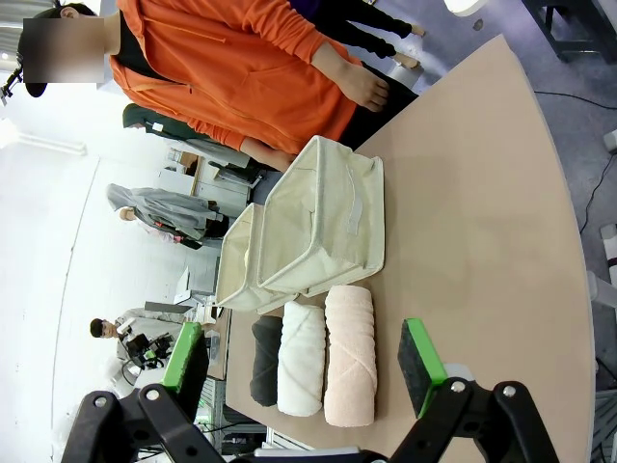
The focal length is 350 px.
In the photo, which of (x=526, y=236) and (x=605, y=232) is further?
(x=605, y=232)

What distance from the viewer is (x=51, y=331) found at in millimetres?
3776

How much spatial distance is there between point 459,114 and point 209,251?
15.241ft

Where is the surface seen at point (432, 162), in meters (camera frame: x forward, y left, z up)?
(0.500, -0.185, 0.115)

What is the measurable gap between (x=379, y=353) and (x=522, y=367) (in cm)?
24.6

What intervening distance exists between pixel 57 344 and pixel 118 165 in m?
2.812

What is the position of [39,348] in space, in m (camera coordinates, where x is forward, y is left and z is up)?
(3.597, 3.694, -1.499)

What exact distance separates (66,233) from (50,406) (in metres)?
2.473

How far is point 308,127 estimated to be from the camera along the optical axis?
2.652 feet

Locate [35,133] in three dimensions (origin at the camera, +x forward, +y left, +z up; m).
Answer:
(3.864, 4.044, 1.548)

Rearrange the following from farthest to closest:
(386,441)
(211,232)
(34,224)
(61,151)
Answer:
1. (61,151)
2. (34,224)
3. (211,232)
4. (386,441)

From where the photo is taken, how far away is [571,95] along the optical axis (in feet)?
3.295

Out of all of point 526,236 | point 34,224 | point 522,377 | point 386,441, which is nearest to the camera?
point 522,377

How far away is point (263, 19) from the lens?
0.579 m

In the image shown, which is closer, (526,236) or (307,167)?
(526,236)

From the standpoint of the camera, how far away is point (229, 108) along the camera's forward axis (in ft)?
2.387

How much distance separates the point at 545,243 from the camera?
0.314 metres

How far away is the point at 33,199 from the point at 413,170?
17.592 feet

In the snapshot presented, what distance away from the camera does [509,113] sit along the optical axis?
14.92 inches

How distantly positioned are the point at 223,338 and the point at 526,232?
2095 millimetres

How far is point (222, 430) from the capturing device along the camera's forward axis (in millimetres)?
1880

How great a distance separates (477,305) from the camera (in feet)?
1.242

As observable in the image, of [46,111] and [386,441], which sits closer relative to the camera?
[386,441]
